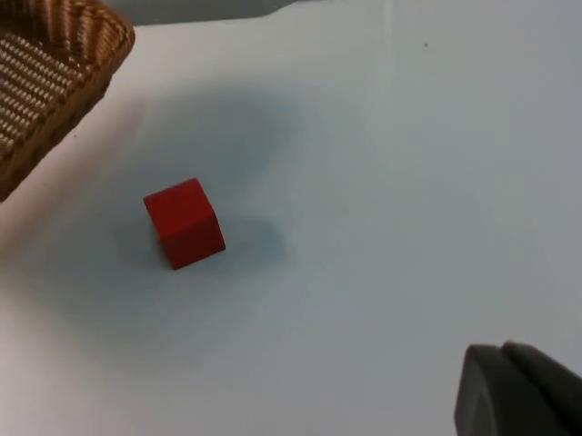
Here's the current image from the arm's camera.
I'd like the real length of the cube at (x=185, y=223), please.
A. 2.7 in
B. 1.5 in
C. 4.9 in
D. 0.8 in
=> A
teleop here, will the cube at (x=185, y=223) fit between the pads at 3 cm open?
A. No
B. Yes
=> A
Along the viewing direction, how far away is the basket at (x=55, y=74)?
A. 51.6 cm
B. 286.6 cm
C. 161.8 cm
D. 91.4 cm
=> A
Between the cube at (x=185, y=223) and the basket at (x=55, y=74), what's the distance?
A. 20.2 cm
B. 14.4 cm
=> A
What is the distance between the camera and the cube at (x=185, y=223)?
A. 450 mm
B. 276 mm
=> A
